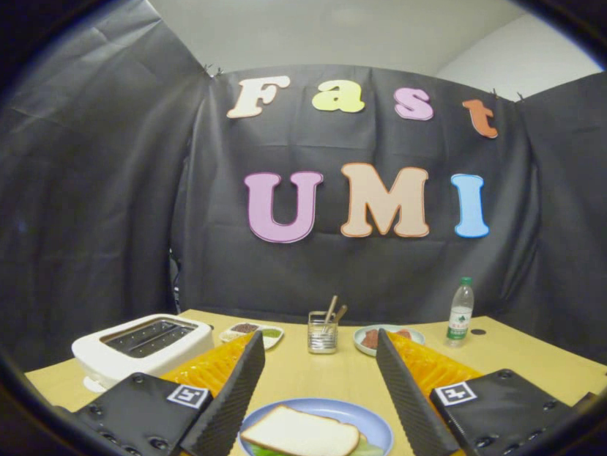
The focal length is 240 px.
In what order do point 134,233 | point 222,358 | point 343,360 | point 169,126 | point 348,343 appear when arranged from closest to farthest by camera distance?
point 222,358 → point 343,360 → point 348,343 → point 134,233 → point 169,126

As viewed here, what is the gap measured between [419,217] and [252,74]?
3.922 ft

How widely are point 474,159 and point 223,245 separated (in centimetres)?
121.2

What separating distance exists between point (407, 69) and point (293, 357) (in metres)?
1.788

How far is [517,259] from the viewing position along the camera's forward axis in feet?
2.553

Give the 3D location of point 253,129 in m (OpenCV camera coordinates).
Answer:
(-0.231, -0.506, 0.979)

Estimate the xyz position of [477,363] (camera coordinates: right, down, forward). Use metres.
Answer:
(0.383, 0.349, 0.347)

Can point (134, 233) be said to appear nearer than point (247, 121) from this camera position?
Yes

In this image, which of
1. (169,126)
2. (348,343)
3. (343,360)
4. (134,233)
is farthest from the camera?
(169,126)

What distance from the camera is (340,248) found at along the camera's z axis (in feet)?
2.942

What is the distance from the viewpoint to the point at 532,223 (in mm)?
771

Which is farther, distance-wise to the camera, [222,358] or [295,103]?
[295,103]

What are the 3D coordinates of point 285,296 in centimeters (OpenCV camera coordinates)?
(-7.2, 30.0, 88.9)

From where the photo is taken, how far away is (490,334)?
48.5cm

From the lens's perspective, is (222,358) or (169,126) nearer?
(222,358)

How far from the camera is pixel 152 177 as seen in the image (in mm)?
832

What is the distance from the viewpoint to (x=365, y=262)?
0.883m

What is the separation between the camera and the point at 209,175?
3.163ft

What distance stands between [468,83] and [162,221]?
6.784 ft

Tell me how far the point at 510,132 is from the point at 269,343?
5.371ft

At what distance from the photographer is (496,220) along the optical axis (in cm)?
83.8

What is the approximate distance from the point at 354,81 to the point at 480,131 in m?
0.718

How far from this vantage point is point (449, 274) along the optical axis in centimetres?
83.9
